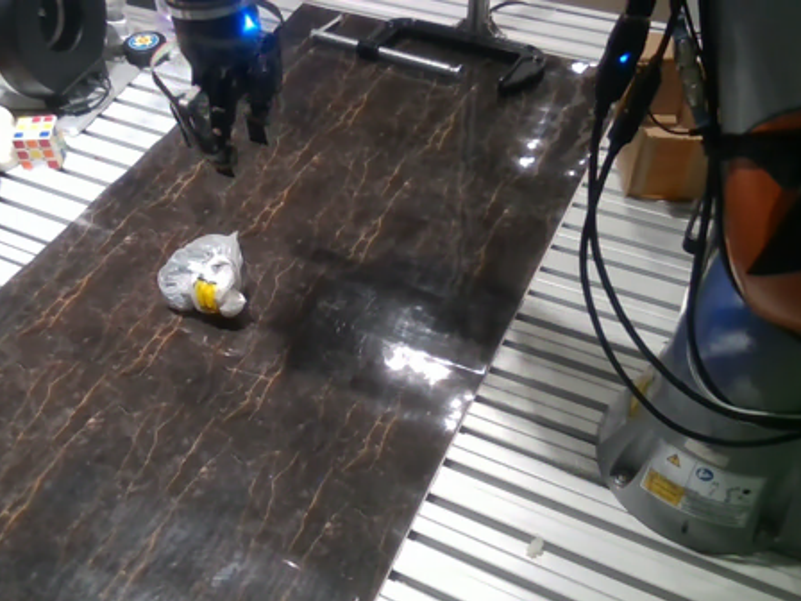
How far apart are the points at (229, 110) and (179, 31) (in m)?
0.08
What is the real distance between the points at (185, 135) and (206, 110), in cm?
3.6
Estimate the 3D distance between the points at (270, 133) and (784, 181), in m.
0.51
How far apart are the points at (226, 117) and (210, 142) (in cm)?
2.7
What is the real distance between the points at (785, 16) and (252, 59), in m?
0.47
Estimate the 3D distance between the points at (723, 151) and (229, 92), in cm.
43.1
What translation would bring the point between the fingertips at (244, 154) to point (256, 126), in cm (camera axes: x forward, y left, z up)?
0.9, -1.2, 3.1
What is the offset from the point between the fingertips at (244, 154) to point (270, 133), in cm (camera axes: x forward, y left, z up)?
0.8, -2.6, 2.4
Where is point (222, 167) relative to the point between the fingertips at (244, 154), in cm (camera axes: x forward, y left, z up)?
-3.3, 1.7, -1.9
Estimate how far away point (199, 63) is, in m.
0.72
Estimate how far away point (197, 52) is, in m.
0.71
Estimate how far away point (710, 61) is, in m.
0.50
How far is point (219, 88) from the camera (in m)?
0.75
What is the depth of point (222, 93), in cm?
75.1
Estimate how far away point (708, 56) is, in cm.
50.0
